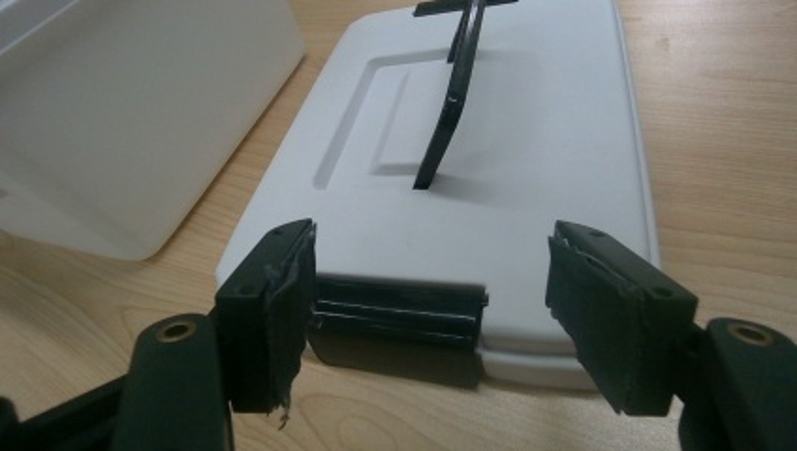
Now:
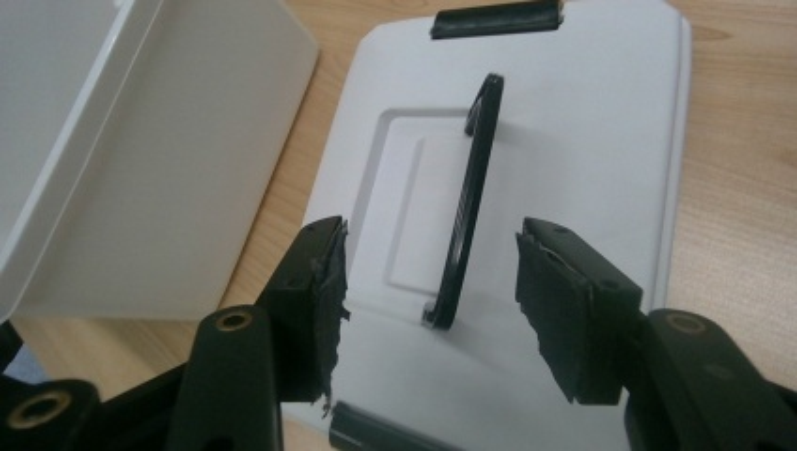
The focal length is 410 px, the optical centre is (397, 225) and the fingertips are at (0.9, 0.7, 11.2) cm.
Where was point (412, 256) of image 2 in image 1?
[400, 144]
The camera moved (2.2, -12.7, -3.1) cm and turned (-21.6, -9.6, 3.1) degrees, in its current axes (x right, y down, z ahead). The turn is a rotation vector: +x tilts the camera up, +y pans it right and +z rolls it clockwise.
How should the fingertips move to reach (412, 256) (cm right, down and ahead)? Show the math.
Same point in image 1: (400, 144)
Lens distortion: small
Without the rotation = (400, 144) rotated by (21.6, 9.6, -3.1) degrees = (467, -44)
Shift in y = -44 − 256 = -300 px
Pixels from centre = -44 − 225 = -269 px
Depth = (focal length × move down − pixels from centre × move ahead) / shift = (410 × (-12.7) − (-269) × (-3.1)) / (-300) = (-5207 − 833.9) / (-300) = -6040.9 / (-300) = 20.1 cm
Right of the camera = (x − centre x) × depth / focal length = (412 − 397) × 20.1 / 410 = 0.7 cm
Down from the camera = (y − centre y) × depth / focal length = (256 − 225) × 20.1 / 410 = 1.5 cm
From the fingertips = (right, down, depth) − fingertips = (0.7, 1.5, 20.1) − (0.9, 0.7, 11.2) = (-0.2, 0.8, 8.9) cm
Would closing now pinch that exact spot? no
